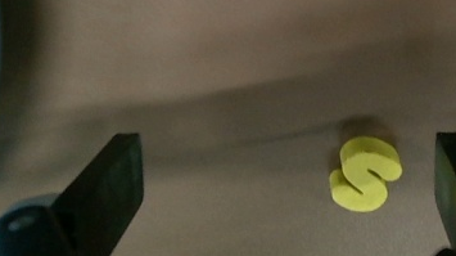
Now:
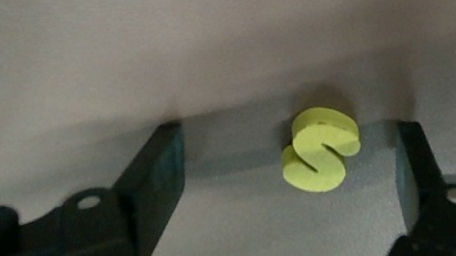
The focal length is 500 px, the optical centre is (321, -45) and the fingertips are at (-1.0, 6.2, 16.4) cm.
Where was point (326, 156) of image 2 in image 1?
[371, 180]
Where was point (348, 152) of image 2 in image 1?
[391, 177]
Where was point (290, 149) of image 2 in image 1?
[339, 173]
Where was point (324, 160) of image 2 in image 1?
[369, 183]
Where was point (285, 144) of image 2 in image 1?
[333, 167]
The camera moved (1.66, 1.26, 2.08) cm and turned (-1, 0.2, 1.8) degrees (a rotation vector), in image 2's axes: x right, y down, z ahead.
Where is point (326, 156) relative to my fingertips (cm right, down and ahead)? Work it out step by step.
Match in image 1: (371, 180)
Lens distortion: small
Without the rotation = (371, 180) rotated by (1, -0.2, -1.8) degrees = (376, 168)
Shift in x = 376 − 326 = 50 px
Pixels from centre = 376 − 321 = 55 px
Depth = (focal length × move right − pixels from centre × move ahead) ÷ shift = (500 × 1.66 − 55 × 2.08) ÷ 50 = (830 − 114.4) ÷ 50 = 715.6 ÷ 50 = 14.3 cm
Right of the camera = (x − centre x) × depth ÷ focal length = (326 − 321) × 14.3 ÷ 500 = 0.1 cm
Down from the camera = (y − centre y) × depth ÷ focal length = (156 − (-45)) × 14.3 ÷ 500 = 5.7 cm
From the fingertips = (right, down, depth) − fingertips = (0.1, 5.7, 14.3) − (-1.0, 6.2, 16.4) = (1.1, -0.5, -2.1) cm
Is that point where the fingertips would close? yes
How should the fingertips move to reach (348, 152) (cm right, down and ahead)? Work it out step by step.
Match in image 1: (391, 177)
Lens distortion: small
Without the rotation = (391, 177) rotated by (1, -0.2, -1.8) degrees = (395, 164)
Shift in x = 395 − 348 = 47 px
Pixels from centre = 395 − 321 = 74 px
Depth = (focal length × move right − pixels from centre × move ahead) ÷ shift = (500 × 1.66 − 74 × 2.08) ÷ 47 = (830 − 153.92) ÷ 47 = 676.08 ÷ 47 = 14.4 cm
Right of the camera = (x − centre x) × depth ÷ focal length = (348 − 321) × 14.4 ÷ 500 = 0.8 cm
Down from the camera = (y − centre y) × depth ÷ focal length = (152 − (-45)) × 14.4 ÷ 500 = 5.7 cm
From the fingertips = (right, down, depth) − fingertips = (0.8, 5.7, 14.4) − (-1.0, 6.2, 16.4) = (1.8, -0.5, -2.0) cm
Is that point where the fingertips would close? yes
